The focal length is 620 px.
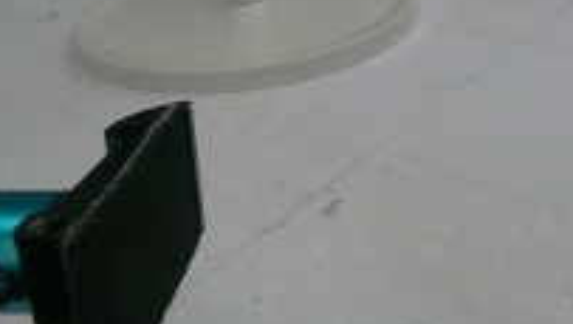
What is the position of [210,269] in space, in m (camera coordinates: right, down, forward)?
(-0.023, 0.033, 0.200)

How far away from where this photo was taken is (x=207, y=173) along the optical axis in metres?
0.247

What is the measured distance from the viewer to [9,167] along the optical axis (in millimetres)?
270

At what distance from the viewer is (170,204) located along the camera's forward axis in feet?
0.301

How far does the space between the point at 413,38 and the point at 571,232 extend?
174 millimetres

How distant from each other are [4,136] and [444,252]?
209 mm

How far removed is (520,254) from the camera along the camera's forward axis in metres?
0.183

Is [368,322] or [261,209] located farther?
[261,209]

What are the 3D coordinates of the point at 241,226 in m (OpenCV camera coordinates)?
(-0.015, 0.022, 0.216)

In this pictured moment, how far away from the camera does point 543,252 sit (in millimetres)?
184

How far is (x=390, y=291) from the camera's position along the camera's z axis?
180 millimetres

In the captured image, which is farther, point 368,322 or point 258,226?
point 258,226

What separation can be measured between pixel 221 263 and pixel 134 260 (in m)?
0.124

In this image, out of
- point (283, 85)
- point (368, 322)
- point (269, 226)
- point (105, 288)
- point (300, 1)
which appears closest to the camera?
point (105, 288)

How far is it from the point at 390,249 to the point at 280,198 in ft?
0.161

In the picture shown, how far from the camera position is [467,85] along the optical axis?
0.279 meters

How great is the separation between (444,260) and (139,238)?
4.99 inches

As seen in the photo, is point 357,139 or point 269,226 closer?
point 269,226

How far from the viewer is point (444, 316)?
17.0cm

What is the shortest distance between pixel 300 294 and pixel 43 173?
0.133m

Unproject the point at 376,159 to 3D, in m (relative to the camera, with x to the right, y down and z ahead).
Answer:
(0.036, -0.001, 0.238)

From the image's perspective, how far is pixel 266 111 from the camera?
0.284 metres

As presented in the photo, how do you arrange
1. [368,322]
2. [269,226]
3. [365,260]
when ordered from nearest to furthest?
1. [368,322]
2. [365,260]
3. [269,226]
